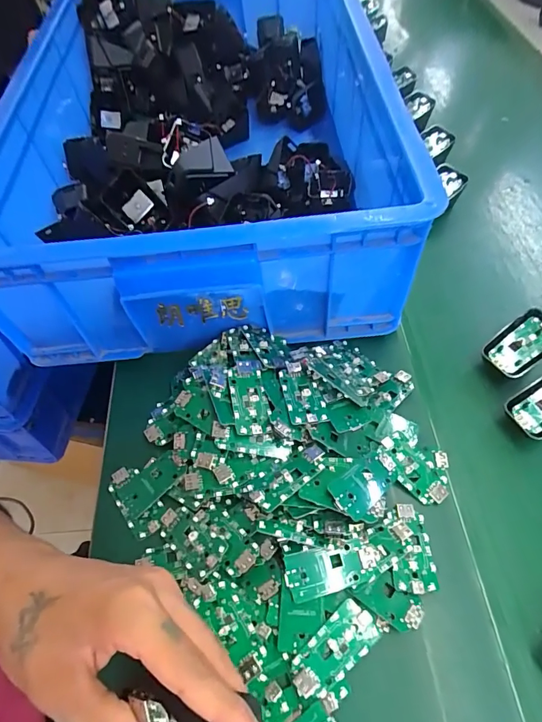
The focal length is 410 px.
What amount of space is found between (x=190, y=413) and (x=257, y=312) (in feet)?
0.392

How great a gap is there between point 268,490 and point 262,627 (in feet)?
0.305

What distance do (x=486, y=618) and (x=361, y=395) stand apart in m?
0.186

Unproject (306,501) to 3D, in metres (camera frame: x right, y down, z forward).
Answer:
(0.026, 0.104, 0.292)

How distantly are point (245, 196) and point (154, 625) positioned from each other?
38.1 cm

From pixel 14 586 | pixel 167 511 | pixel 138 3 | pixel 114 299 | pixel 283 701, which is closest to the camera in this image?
pixel 14 586

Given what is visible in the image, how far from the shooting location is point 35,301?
14.09 inches

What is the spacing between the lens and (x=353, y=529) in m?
0.289

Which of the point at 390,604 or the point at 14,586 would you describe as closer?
the point at 14,586

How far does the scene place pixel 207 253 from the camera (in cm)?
31.7

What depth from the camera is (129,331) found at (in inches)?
15.76

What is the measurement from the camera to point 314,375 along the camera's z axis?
14.08 inches

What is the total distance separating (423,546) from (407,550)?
14mm

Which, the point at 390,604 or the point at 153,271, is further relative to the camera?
the point at 153,271

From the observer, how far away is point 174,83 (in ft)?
2.283

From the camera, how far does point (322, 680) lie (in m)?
0.249

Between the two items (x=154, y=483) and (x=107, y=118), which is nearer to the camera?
(x=154, y=483)

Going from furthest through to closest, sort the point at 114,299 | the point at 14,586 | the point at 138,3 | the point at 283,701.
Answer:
the point at 138,3
the point at 114,299
the point at 283,701
the point at 14,586

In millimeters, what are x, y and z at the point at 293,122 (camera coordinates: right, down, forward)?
(33, -353, 663)

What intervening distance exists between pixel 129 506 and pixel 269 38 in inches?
29.63

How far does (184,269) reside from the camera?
12.67 inches

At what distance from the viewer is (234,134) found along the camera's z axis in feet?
2.127

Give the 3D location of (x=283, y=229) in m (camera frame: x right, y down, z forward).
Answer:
(0.009, -0.092, 0.308)
